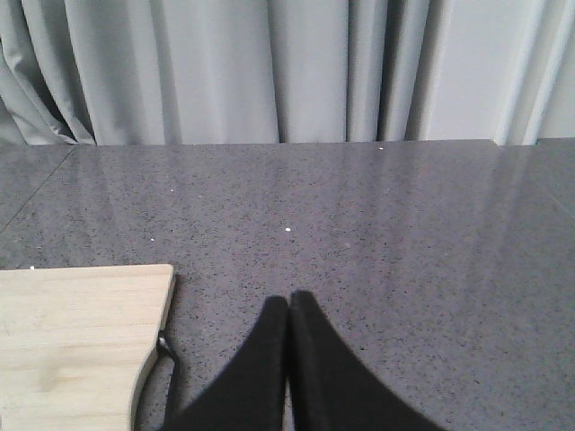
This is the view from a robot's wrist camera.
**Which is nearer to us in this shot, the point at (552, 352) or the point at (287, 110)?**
The point at (552, 352)

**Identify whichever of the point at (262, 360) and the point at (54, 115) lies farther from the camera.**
The point at (54, 115)

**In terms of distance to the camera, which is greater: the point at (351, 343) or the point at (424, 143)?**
The point at (424, 143)

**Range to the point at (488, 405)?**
Around 32.1 cm

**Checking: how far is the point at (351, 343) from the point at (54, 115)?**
Around 57.2 cm

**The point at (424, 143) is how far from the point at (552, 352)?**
Around 41.6 cm

